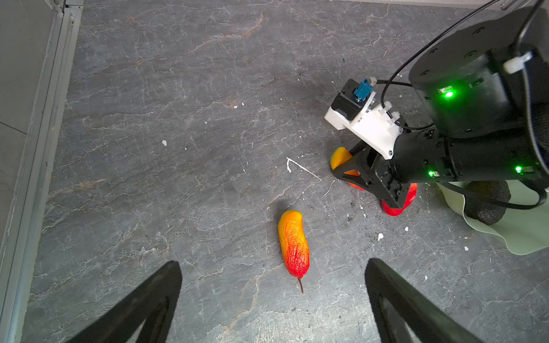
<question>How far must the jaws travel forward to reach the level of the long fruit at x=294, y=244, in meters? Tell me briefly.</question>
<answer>0.122 metres ahead.</answer>
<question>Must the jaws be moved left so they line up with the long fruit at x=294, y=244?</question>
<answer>No.</answer>
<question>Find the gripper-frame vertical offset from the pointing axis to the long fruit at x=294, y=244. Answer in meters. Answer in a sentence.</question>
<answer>Shift 0.114 metres down.</answer>
